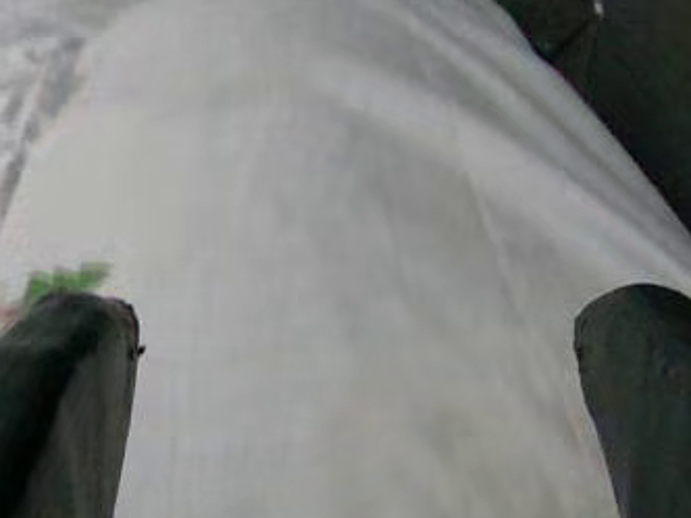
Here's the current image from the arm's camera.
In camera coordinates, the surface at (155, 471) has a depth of 25.1 cm.
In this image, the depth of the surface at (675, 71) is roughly 36.1 cm.
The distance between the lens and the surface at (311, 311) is 28.1 cm.
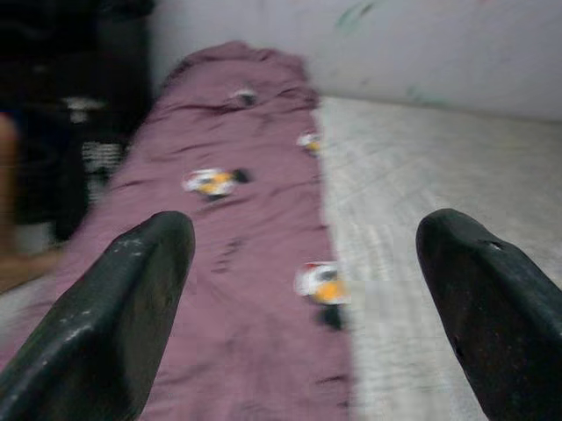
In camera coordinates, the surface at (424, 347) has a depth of 51.0 cm.
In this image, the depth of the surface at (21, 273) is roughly 93.2 cm.
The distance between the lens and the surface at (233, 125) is 95.7 cm.
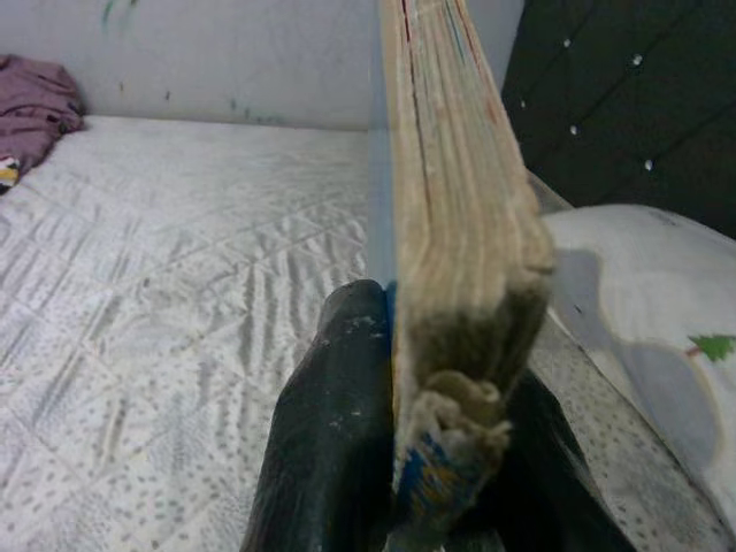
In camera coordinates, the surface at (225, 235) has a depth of 86.0 cm.
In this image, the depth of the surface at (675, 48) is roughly 87.1 cm.
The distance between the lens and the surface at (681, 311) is 58.4 cm.
